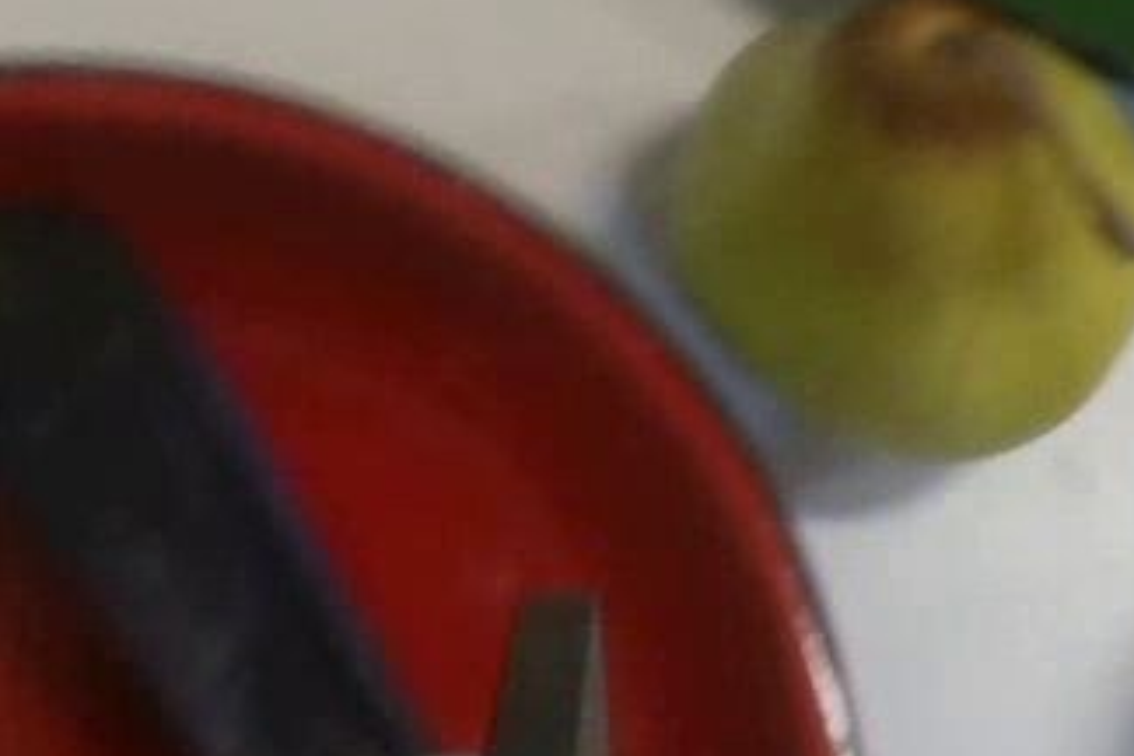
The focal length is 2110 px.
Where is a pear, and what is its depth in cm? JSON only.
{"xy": [911, 208], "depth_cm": 30.1}
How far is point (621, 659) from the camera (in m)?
0.346
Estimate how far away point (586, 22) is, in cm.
38.7
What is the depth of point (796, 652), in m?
0.325
